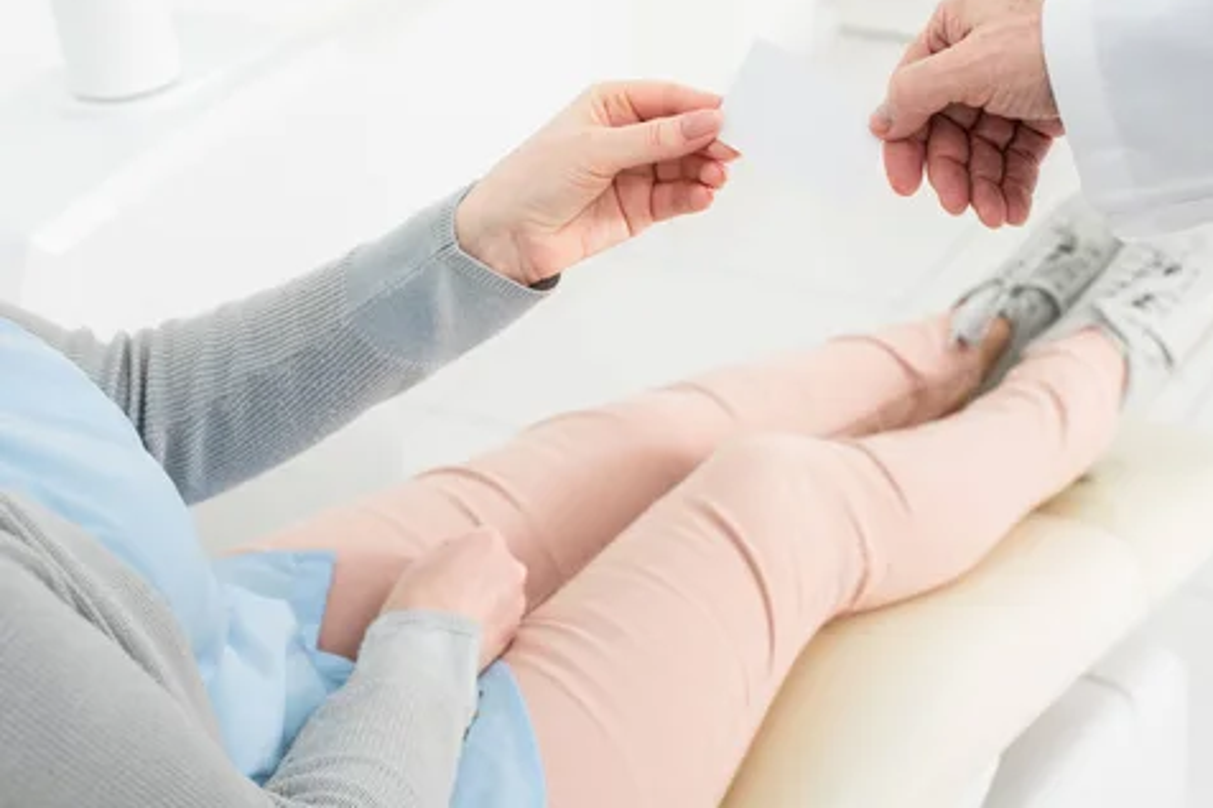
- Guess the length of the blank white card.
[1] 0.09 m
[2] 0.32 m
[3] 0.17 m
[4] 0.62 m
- [1] 0.09 m
